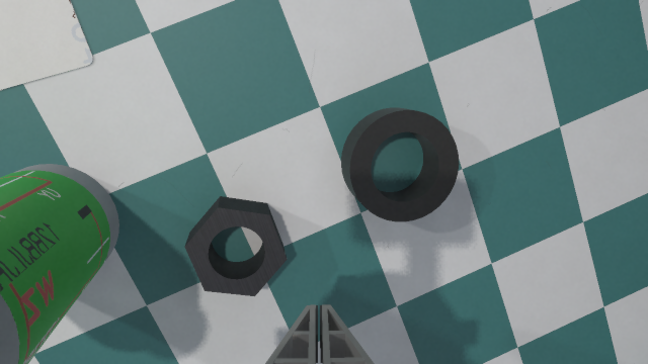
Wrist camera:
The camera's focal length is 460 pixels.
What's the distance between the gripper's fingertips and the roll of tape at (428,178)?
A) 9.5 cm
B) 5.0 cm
A
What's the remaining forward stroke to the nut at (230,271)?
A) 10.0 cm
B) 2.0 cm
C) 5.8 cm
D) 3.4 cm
C
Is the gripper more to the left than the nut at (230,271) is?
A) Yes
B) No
B
